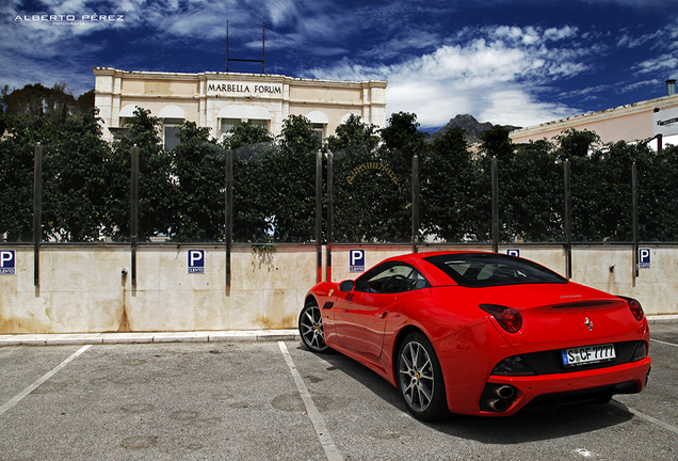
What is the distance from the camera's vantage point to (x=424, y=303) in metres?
4.18

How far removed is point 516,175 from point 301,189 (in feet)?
15.9

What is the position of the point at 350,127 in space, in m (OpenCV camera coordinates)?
(0.37, -3.41, 15.63)

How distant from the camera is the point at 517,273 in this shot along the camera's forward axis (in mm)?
4578

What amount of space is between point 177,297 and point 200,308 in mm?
464

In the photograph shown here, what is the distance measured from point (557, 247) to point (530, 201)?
115 cm

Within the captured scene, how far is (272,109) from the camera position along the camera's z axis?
29531 mm

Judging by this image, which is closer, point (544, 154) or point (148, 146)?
point (148, 146)

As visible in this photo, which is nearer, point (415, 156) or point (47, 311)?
point (47, 311)

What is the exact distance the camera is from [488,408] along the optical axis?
355 centimetres

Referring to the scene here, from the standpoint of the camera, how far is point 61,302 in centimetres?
819

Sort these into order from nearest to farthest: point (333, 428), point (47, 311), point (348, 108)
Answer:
1. point (333, 428)
2. point (47, 311)
3. point (348, 108)

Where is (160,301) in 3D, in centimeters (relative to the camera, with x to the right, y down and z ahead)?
(-318, 126, 840)

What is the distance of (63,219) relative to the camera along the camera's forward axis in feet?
27.9

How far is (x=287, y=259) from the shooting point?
29.3 ft

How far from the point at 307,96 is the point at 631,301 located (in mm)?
27937

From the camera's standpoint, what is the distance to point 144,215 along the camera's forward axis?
872 cm

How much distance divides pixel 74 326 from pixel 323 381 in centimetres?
528

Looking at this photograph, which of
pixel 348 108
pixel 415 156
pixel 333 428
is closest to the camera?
pixel 333 428

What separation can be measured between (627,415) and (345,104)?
28017 mm

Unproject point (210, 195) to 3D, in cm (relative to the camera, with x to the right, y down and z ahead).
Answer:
(-247, -67, 907)

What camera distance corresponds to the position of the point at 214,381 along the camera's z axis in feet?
17.7
